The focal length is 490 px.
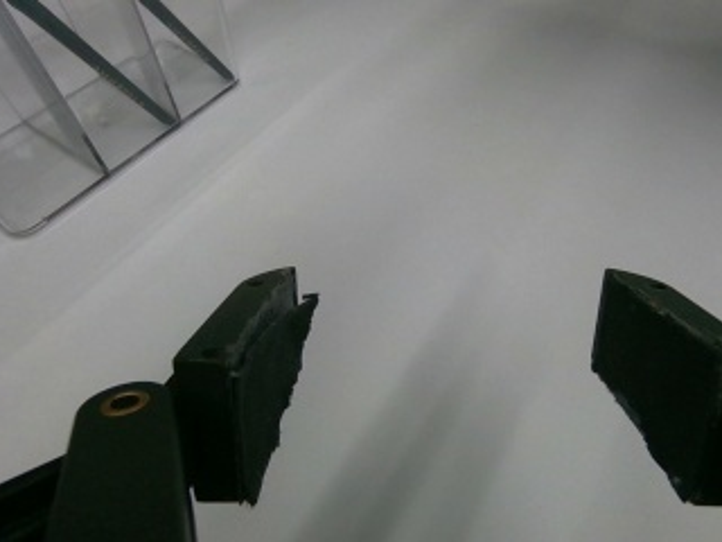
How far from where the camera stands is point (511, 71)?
0.269 m

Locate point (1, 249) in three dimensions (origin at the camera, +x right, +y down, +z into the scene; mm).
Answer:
(-140, -8, 205)

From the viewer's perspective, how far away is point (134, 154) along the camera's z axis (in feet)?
0.753

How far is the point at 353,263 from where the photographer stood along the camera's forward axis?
7.94 inches

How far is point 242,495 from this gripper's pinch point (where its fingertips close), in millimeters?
60

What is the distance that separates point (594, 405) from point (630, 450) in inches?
0.73

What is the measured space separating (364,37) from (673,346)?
260 mm

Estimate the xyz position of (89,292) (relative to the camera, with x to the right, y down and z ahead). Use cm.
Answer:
(-10.2, 0.8, 19.5)

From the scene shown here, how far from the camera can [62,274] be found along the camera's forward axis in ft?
0.653

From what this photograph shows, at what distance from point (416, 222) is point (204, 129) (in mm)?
112

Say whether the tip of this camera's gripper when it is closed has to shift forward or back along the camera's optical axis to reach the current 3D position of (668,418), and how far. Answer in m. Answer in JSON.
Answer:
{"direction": "back", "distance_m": 0.037}

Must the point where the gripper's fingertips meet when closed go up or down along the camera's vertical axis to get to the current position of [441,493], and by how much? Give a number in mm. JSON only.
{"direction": "down", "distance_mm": 64}

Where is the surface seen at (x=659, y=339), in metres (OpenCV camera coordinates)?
(0.050, 0.011, 0.077)

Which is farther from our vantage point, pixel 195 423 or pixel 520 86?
pixel 520 86

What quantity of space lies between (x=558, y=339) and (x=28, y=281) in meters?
0.204

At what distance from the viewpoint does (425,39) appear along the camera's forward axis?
0.283 meters

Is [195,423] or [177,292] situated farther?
[177,292]

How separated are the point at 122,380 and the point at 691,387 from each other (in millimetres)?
171

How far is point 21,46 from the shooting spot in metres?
0.168

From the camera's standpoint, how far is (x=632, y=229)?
0.212 m

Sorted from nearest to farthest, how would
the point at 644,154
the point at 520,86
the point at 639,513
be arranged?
the point at 639,513 → the point at 644,154 → the point at 520,86

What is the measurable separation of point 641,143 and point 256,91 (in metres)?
0.201

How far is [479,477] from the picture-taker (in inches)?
6.21

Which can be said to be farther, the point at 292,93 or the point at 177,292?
the point at 292,93

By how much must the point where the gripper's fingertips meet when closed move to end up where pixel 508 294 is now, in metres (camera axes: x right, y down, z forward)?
(0.040, 0.002, 0.082)

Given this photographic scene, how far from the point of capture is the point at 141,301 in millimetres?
193

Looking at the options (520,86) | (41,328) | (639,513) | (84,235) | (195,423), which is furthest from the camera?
(520,86)
